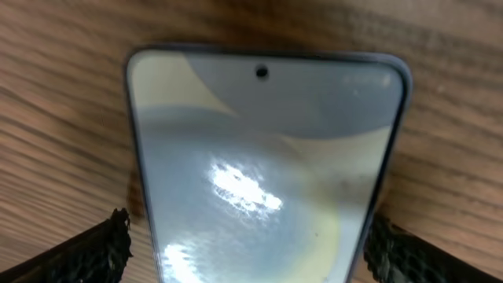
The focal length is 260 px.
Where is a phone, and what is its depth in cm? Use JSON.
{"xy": [264, 126], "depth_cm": 7.2}
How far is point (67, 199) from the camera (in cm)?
10.0
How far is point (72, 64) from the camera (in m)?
0.077
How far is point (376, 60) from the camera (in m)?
0.070
